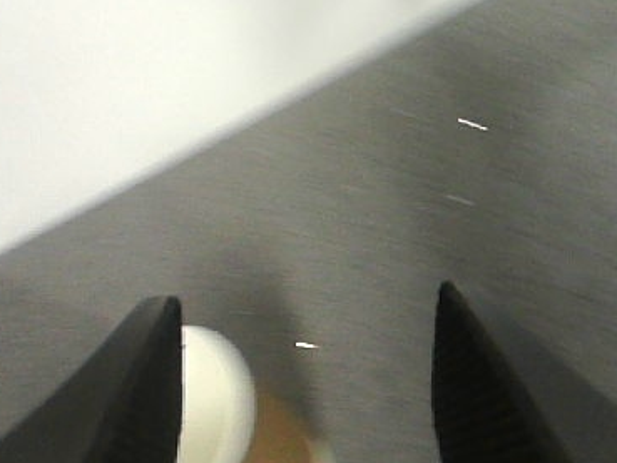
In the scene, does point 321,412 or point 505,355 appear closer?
point 505,355

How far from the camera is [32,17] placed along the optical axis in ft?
1.747

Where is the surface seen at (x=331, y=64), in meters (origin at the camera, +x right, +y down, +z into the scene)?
(0.018, -0.130, 0.627)

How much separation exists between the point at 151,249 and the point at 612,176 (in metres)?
0.341

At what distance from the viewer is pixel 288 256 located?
0.582m

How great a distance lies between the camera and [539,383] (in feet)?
0.297

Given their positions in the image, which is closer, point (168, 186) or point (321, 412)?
point (321, 412)

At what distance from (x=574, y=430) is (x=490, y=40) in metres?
0.540

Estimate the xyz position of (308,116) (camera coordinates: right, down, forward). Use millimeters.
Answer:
(0, -89, 631)

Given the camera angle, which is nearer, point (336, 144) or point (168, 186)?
point (336, 144)

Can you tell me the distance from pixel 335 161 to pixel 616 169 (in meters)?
0.195

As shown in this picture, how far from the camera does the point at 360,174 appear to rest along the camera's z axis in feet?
1.921

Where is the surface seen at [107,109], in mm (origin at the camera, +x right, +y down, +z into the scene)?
(-153, -92, 616)

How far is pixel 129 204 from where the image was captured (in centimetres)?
67.5

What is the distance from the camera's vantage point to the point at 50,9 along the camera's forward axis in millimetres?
530

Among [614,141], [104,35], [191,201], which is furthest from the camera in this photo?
[191,201]

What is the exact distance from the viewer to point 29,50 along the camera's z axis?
556 mm

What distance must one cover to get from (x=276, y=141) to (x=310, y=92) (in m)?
0.048

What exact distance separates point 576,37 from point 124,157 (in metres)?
0.359

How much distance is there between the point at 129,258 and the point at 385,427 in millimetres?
256

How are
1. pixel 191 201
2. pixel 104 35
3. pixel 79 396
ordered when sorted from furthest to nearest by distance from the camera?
1. pixel 191 201
2. pixel 104 35
3. pixel 79 396

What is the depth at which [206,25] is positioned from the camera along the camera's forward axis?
56.9 cm

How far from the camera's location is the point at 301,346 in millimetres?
547
